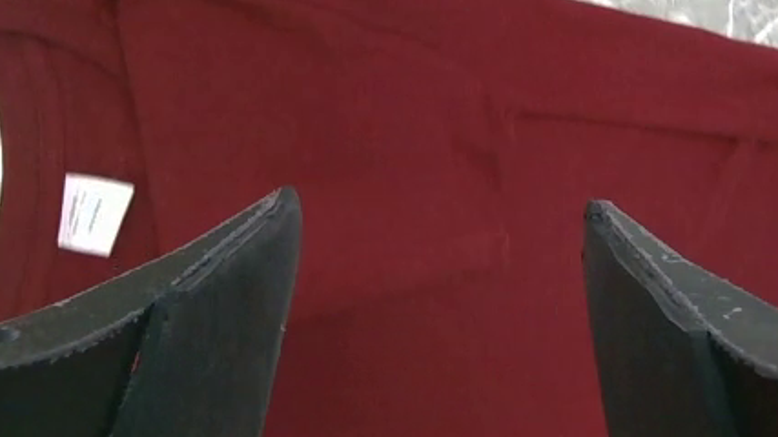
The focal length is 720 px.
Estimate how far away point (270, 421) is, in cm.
34.5
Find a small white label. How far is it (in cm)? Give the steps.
Position in the image: (95, 204)
Edges: (85, 251), (100, 178)
Span in pixels = sqrt((100 - 85)^2 + (251 - 178)^2) = 75 px
Physical span ≈ 3.3 cm
Distance = focal length * physical span / span in pixels = 720 * 3.3 / 75 = 31.7 cm
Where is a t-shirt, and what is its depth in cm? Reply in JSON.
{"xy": [204, 51], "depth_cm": 34.9}
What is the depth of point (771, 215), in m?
0.548
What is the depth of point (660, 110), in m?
0.498
